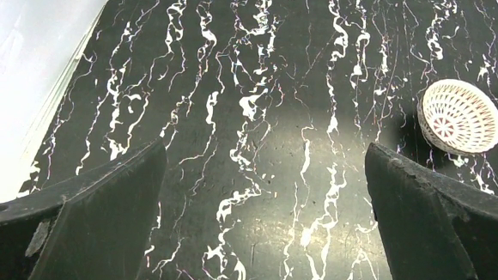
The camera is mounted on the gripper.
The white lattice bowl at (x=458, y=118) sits 44.7 centimetres from the gripper's fingertips.
